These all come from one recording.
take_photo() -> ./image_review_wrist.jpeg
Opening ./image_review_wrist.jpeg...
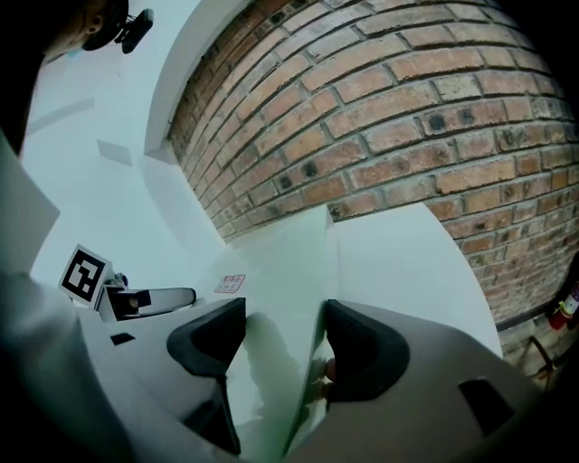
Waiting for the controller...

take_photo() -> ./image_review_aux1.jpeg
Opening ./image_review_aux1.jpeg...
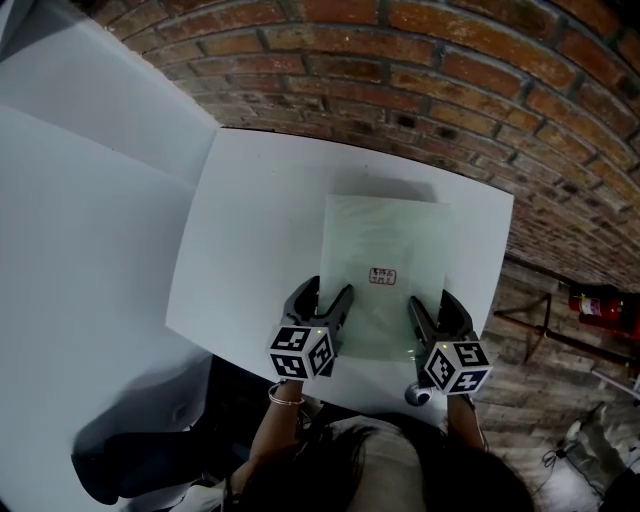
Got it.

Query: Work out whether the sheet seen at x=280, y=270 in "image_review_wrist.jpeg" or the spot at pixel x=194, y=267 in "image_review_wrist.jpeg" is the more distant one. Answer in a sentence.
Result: When the sheet seen at x=280, y=270 in "image_review_wrist.jpeg" and the spot at pixel x=194, y=267 in "image_review_wrist.jpeg" are compared by camera distance, the farther is the spot at pixel x=194, y=267 in "image_review_wrist.jpeg".
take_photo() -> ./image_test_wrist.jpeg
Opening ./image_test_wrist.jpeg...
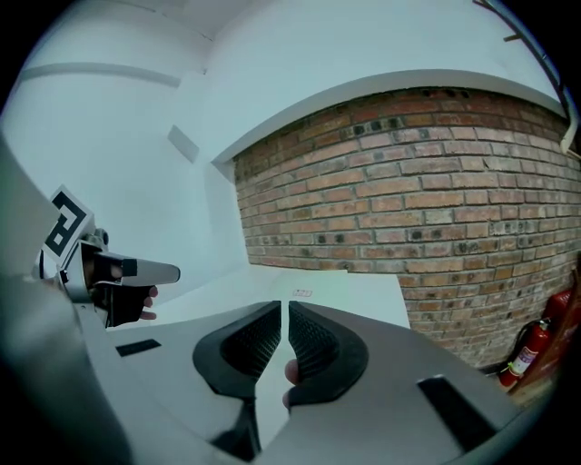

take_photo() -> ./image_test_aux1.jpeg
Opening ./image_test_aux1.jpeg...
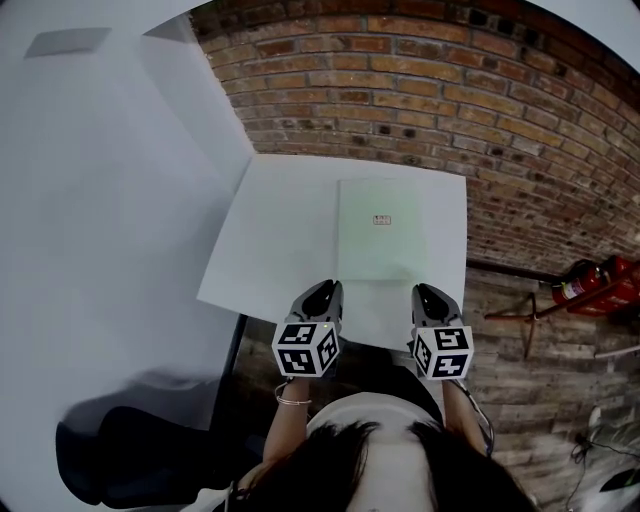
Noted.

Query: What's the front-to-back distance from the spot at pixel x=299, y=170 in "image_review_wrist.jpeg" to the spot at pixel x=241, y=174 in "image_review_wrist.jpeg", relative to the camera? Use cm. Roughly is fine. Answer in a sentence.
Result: The camera's distance to the spot at pixel x=241, y=174 in "image_review_wrist.jpeg" is greater than its distance to the spot at pixel x=299, y=170 in "image_review_wrist.jpeg" by 9 cm.
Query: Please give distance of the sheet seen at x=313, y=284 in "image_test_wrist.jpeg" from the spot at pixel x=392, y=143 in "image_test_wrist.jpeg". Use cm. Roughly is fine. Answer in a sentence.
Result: The real-world distance between the sheet seen at x=313, y=284 in "image_test_wrist.jpeg" and the spot at pixel x=392, y=143 in "image_test_wrist.jpeg" is approximately 55 cm.
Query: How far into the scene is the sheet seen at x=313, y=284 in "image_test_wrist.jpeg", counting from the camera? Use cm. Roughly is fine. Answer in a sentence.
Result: Measured from the camera, the sheet seen at x=313, y=284 in "image_test_wrist.jpeg" is 38 cm away.
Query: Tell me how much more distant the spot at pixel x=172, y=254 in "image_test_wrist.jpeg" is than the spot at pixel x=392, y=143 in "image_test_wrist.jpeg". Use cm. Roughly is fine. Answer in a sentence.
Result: Taking the spot at pixel x=392, y=143 in "image_test_wrist.jpeg" as the reference, the spot at pixel x=172, y=254 in "image_test_wrist.jpeg" is farther away by 20 cm.
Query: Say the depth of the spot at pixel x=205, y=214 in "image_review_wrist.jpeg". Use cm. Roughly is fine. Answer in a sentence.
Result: The camera is separated from the spot at pixel x=205, y=214 in "image_review_wrist.jpeg" by 64 cm.
